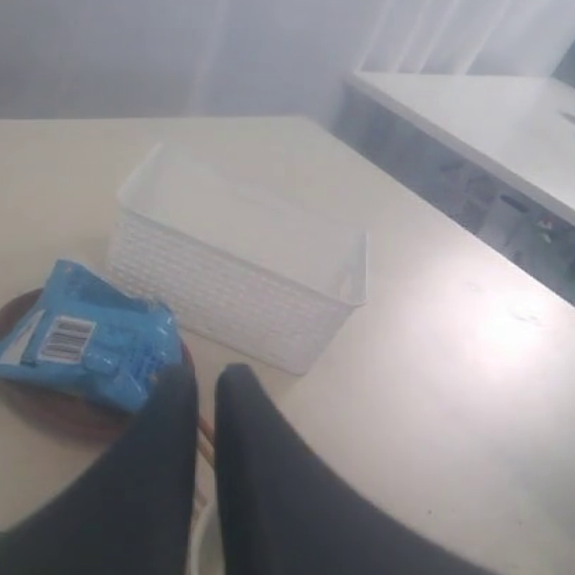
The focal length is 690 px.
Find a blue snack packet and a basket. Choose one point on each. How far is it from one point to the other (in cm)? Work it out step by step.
Blue snack packet: at (91, 341), depth ≈ 45.1 cm
Basket: at (253, 271), depth ≈ 53.6 cm
Gap across the image ≈ 11.8 cm
Depth gap = 53.6 - 45.1 = 8.5 cm
Distance = sqrt(gap across the image^2 + depth gap^2) = sqrt(11.8^2 + 8.5^2) = 14.5 cm
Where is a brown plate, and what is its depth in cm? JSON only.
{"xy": [66, 414], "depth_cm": 44.8}
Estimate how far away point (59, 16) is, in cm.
100.2
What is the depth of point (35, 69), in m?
1.027
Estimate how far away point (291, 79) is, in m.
1.429
